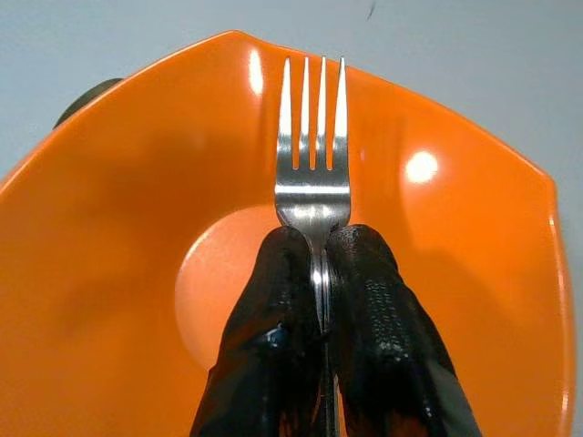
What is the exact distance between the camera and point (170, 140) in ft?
0.51

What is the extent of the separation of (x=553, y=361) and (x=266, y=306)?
0.362 ft

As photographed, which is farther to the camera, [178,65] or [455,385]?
[178,65]

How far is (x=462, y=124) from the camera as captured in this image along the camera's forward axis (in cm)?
16.4

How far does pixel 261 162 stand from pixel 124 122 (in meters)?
0.06

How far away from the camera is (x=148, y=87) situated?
0.472 ft

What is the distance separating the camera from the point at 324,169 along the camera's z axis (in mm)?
118

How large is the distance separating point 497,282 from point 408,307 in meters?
0.10

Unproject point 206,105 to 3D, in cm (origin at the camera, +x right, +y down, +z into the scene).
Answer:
(-3.7, -4.7, 15.6)

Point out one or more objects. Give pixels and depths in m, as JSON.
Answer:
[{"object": "fork", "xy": [311, 172], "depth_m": 0.117}]

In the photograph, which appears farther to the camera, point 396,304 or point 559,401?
point 559,401

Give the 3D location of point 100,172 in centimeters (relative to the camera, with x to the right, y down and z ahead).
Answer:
(-7.4, -1.7, 14.2)

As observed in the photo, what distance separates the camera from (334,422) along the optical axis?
0.08 meters

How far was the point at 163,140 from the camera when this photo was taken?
0.506 ft

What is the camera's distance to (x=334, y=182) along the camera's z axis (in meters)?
0.12

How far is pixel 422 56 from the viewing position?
28.6cm

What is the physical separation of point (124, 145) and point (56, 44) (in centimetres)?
16.0
